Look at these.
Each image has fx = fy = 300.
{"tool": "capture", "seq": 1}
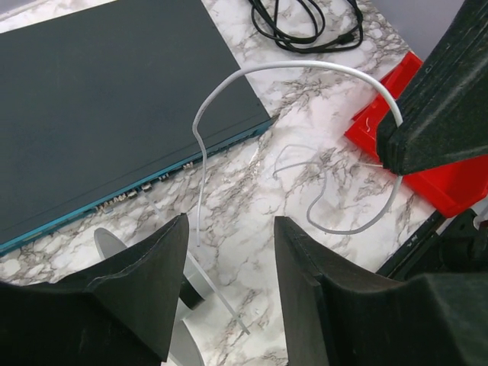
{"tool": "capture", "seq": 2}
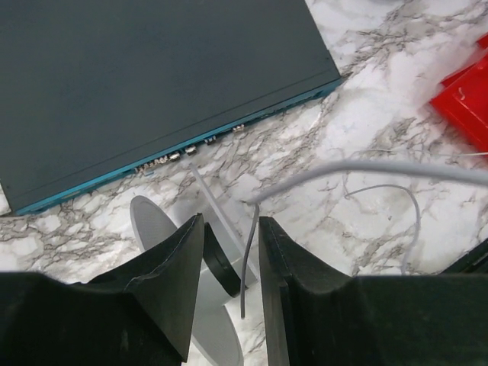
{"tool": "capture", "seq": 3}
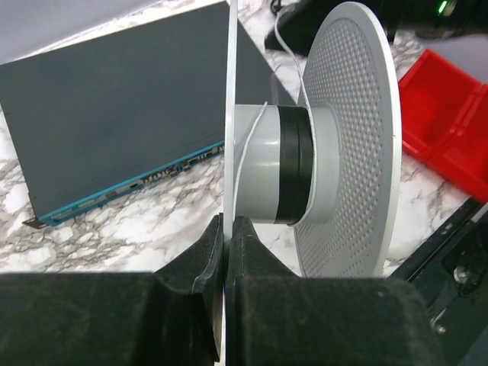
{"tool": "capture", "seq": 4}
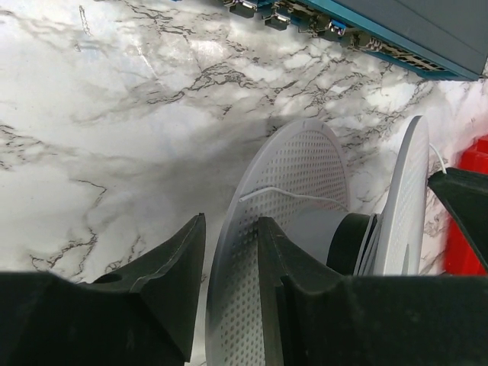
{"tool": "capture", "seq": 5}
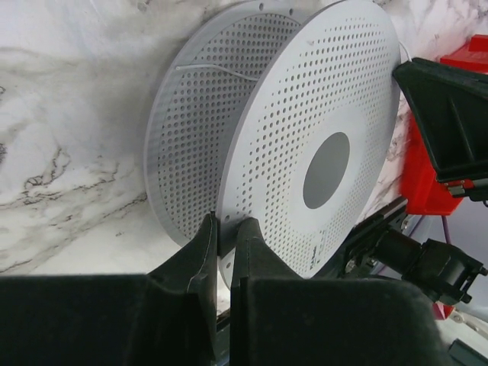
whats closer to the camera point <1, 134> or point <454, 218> Point <1, 134>
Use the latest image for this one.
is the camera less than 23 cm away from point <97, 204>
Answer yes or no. Yes
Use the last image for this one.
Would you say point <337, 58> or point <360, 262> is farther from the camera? Point <360, 262>
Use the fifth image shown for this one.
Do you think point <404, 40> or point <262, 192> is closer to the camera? Point <262, 192>
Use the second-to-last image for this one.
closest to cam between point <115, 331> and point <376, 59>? Point <115, 331>
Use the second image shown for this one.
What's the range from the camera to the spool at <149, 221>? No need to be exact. 27 cm
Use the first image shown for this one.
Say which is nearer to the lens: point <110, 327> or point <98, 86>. Point <110, 327>
